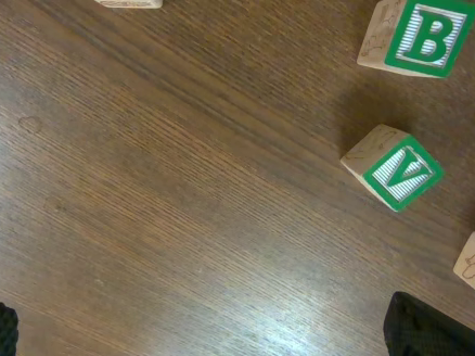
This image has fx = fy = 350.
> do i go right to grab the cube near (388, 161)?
yes
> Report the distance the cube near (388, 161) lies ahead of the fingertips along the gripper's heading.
91 millimetres from the fingertips.
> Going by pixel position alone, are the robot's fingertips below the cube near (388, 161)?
Yes.
